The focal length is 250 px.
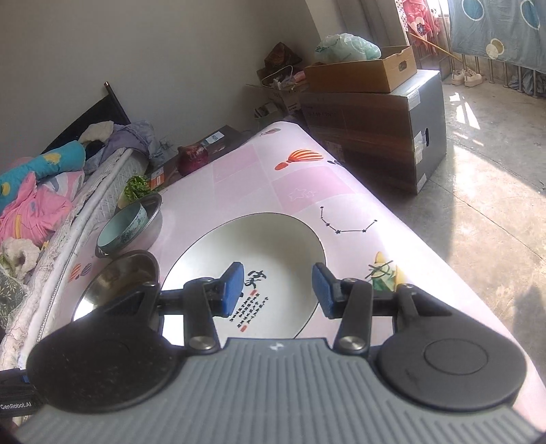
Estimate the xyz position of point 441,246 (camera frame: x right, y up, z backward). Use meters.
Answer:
(0.534, -0.118, -0.700)

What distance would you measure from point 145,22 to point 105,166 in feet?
3.719

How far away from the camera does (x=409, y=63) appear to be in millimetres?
754

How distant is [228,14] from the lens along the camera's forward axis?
4.677 ft

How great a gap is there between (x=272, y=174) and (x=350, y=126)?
2.205 ft

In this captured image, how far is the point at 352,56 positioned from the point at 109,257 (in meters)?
0.993

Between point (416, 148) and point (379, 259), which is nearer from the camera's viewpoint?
point (379, 259)

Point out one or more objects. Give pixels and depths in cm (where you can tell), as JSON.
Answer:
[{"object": "teal bowl", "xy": [123, 225]}, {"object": "steel basin", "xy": [119, 277], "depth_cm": 33.2}, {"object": "white plate", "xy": [273, 239], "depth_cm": 27.1}]

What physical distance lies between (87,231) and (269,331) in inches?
34.57

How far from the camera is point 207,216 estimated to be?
1.325 ft

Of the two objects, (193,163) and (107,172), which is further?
(107,172)

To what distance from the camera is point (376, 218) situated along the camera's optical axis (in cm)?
26.9

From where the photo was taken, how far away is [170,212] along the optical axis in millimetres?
467

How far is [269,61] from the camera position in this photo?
5.270ft

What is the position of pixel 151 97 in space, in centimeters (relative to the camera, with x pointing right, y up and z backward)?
(-93.2, 83.0, -160.1)

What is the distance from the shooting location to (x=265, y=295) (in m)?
0.240

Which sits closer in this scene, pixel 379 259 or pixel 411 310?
pixel 411 310

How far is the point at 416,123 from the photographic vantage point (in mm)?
736
